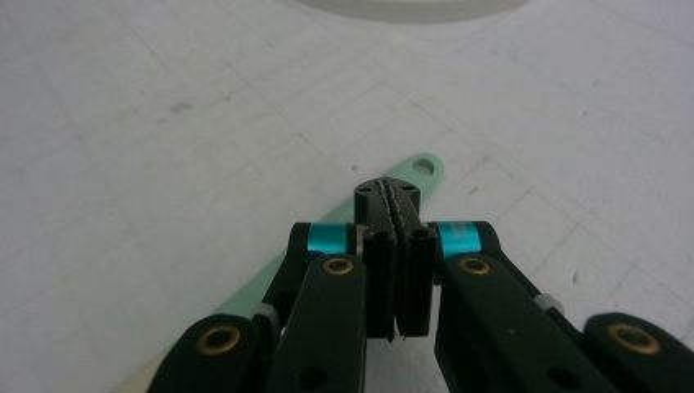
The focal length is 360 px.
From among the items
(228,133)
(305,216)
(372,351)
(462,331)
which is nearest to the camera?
(462,331)

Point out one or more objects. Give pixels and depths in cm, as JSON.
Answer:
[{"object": "handle", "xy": [418, 172], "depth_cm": 13.6}]

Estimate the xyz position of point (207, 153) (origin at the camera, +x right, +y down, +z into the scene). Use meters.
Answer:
(-0.056, -0.017, 0.142)

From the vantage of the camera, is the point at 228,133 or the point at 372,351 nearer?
the point at 372,351

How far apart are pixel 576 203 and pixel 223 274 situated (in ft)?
0.413

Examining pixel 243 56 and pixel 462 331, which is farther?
pixel 243 56

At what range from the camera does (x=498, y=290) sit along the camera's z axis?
0.205ft

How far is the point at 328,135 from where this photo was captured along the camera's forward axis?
0.147 m

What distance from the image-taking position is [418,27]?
18.6 centimetres

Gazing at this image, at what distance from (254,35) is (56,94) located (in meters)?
0.096

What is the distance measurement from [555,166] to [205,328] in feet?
0.442

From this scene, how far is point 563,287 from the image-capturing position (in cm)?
11.1

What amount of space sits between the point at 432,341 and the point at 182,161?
0.368 feet

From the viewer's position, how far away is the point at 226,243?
0.397ft

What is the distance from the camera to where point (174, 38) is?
7.26 inches

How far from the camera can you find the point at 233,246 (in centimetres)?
12.0

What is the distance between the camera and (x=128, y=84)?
0.543ft

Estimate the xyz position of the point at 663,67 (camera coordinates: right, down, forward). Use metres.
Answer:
(0.149, -0.060, 0.167)
